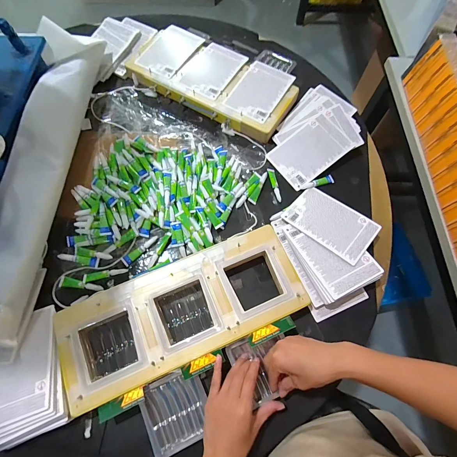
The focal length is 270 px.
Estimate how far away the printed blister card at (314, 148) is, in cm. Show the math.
Edge pixels: (279, 173), (339, 129)
True size ≈ 17.1 cm
Size in pixels = √((339 − 279)² + (173 − 129)²) = 74 px
Distance = focal length × true size / size in pixels = 270 × 17.1 / 74 = 62.4 cm
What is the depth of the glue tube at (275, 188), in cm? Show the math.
Edge pixels: (270, 168), (279, 203)
True size ≈ 7.9 cm
Size in pixels = √((279 − 270)² + (203 − 168)²) = 36 px
Distance = focal length × true size / size in pixels = 270 × 7.9 / 36 = 59.2 cm
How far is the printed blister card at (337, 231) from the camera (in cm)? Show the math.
Edge pixels: (295, 199), (368, 247)
True size ≈ 17.9 cm
Size in pixels = √((368 − 295)² + (247 − 199)²) = 87 px
Distance = focal length × true size / size in pixels = 270 × 17.9 / 87 = 55.6 cm
